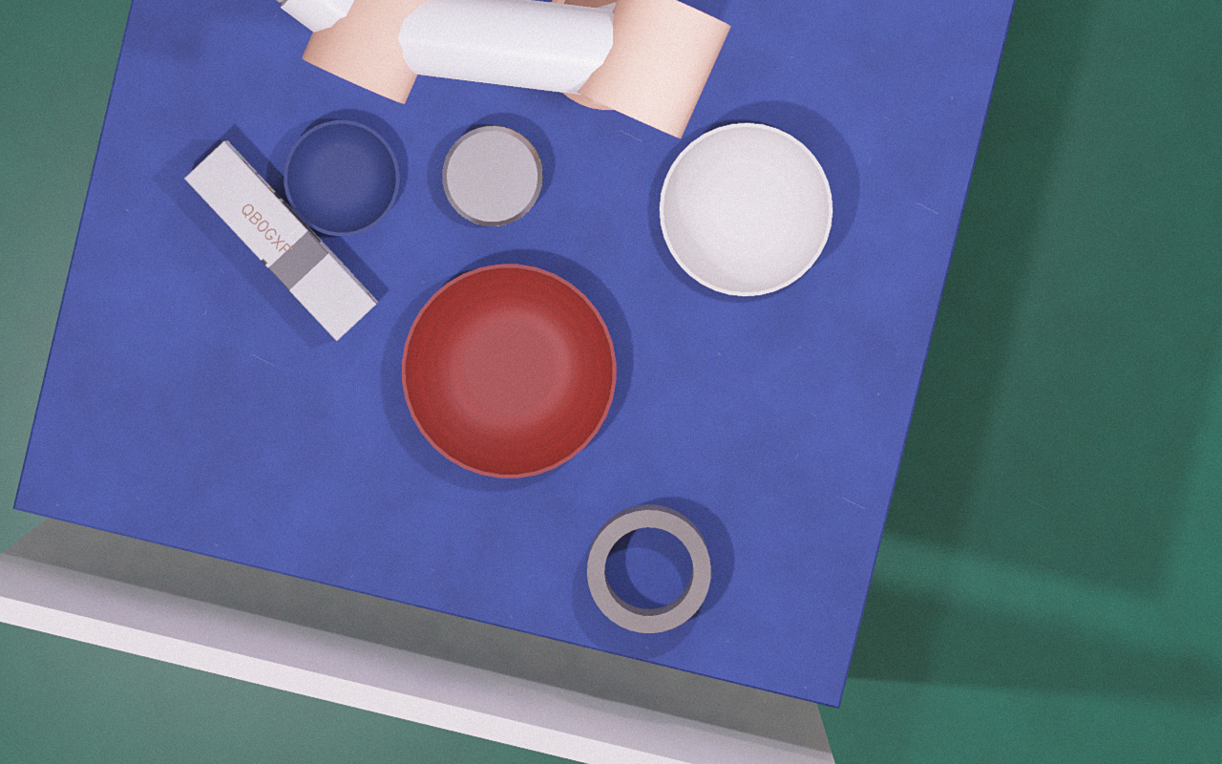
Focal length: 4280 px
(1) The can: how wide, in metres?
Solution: around 0.09 m
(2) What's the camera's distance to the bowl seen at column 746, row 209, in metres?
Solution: around 3.66 m
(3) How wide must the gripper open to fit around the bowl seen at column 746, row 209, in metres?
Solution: around 0.14 m
